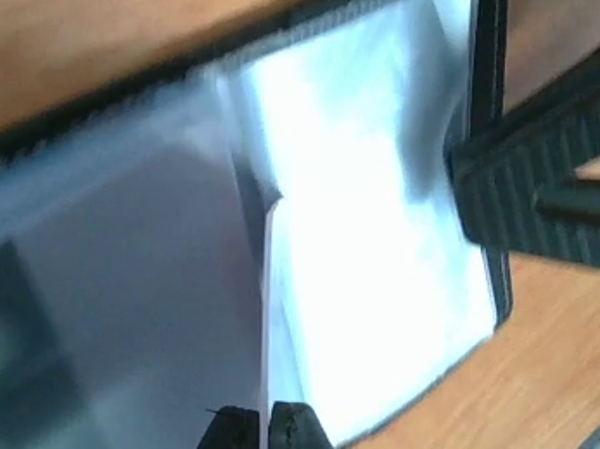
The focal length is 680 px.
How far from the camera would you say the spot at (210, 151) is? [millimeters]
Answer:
about 111 mm
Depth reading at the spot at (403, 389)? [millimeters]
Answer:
about 174 mm
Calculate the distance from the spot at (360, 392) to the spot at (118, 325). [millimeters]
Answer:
about 71 mm
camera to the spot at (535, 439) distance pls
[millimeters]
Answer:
about 264 mm
